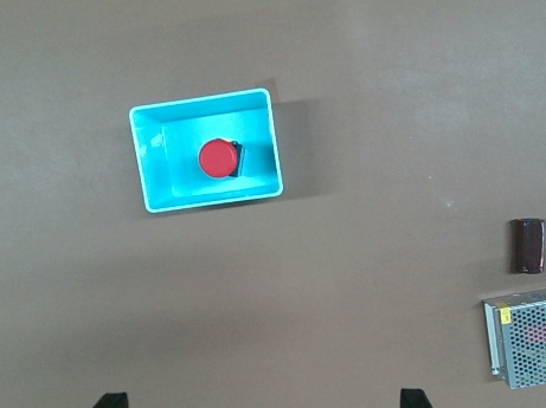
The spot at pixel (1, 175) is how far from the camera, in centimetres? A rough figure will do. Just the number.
57
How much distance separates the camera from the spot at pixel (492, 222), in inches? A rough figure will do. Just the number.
21
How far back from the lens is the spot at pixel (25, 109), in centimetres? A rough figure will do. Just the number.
56
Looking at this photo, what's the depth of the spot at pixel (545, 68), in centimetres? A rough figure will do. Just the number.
51
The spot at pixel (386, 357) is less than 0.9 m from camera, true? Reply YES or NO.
YES.
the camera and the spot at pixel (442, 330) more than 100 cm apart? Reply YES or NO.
NO.
